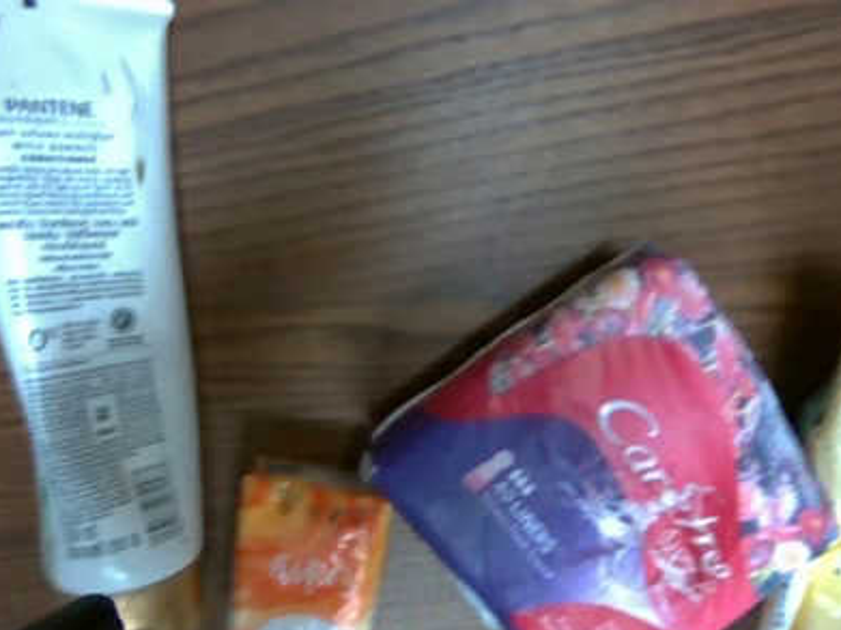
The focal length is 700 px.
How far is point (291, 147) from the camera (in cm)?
23.6
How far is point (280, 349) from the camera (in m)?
0.254
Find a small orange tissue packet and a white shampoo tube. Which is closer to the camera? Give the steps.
Small orange tissue packet: pixel (315, 517), depth ≈ 24.3 cm
White shampoo tube: pixel (29, 74), depth ≈ 19.0 cm
Depths: 19.0 < 24.3
Answer: white shampoo tube
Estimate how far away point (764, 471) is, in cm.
22.8
